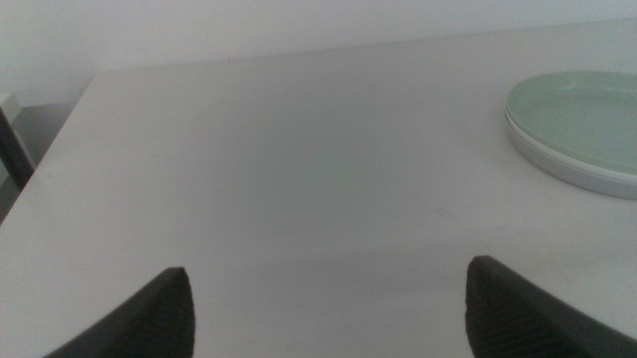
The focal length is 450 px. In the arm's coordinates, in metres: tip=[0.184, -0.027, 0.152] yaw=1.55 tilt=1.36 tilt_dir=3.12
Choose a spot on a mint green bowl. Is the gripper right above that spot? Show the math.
Mint green bowl: at (571, 108)
Spot straight below the gripper: below the picture
Gap right in the picture ≈ 0.240 m
Gap up in the picture ≈ 0.315 m
Picture right, in the arm's axes = (cos(yaw), sin(yaw)) = (cos(1.55), sin(1.55)) = (0.021, 1.000)
Picture up, in the arm's axes = (-sin(yaw), cos(yaw)) = (-1.000, 0.021)
Move = gap right * picture right + gap up * picture up = 0.240 * (0.021, 1.000) + 0.315 * (-1.000, 0.021) = (-0.310, 0.247) m
New position = tip + move = (0.184, -0.027) + (-0.310, 0.247) = (-0.126, 0.220) m
Distance to move = sqrt((-0.310)^2 + 0.247^2) = 0.396 m
Lined up (within 0.02 m)? 0.396 >= 0.02, so no
